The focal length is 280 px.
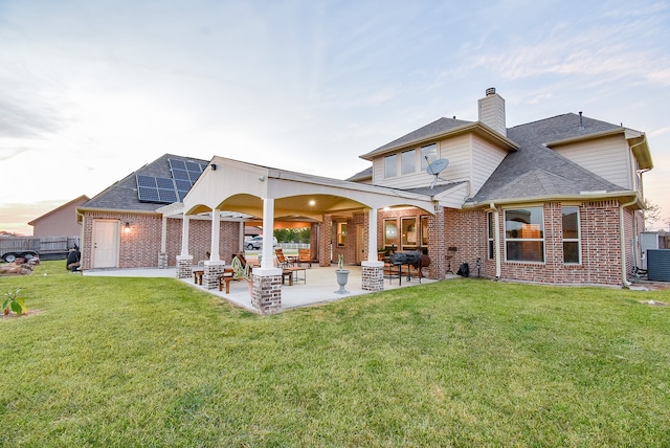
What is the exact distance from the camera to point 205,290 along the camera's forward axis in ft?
29.4

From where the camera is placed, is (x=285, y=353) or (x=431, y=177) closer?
(x=285, y=353)

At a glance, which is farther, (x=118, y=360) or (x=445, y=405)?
(x=118, y=360)

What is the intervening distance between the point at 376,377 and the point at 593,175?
11896 mm

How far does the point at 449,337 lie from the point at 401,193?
577cm

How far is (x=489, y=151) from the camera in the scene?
12.7 m

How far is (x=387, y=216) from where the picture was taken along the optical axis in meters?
13.5

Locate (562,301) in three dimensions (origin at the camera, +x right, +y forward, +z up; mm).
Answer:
(5579, 6957, -1911)

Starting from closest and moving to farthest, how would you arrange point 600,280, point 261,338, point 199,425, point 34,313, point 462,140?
point 199,425, point 261,338, point 34,313, point 600,280, point 462,140

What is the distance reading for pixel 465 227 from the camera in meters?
11.8

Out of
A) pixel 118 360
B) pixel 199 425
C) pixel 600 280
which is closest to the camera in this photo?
pixel 199 425

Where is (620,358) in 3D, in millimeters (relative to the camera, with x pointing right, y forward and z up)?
(3810, 3793, -1797)

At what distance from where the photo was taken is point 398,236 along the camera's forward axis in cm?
1327

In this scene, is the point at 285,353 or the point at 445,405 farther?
the point at 285,353

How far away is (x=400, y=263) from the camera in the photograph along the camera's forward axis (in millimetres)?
10117

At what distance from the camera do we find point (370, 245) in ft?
29.0

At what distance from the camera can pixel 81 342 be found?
14.5ft

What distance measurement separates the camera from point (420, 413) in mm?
2660

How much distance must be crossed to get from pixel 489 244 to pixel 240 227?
13.4 metres

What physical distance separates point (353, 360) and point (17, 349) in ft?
16.2

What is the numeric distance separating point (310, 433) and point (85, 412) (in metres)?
2.17

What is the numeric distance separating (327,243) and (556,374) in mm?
13646

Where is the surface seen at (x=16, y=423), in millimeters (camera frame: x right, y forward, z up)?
(-2828, 2520, -1769)
